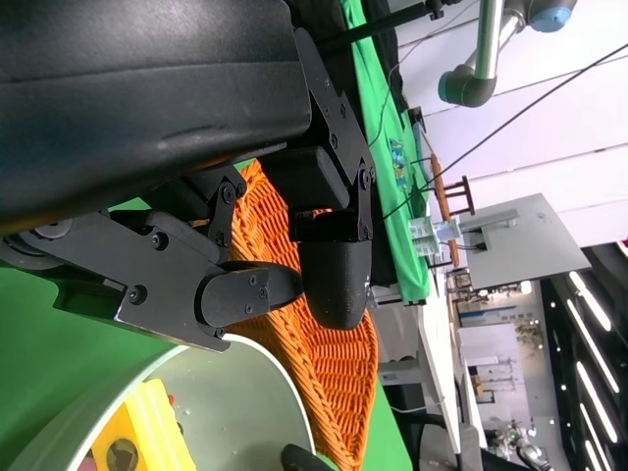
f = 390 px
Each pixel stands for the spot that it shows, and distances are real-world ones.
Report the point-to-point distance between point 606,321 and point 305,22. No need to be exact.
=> About 5162 millimetres
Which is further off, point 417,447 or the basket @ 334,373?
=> Point 417,447
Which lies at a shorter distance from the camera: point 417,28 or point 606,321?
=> Point 417,28
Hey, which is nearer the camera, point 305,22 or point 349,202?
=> Point 349,202
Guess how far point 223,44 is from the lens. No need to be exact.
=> About 74 millimetres
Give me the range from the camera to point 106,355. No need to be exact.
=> About 239 millimetres
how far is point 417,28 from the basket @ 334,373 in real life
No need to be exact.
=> About 1555 millimetres
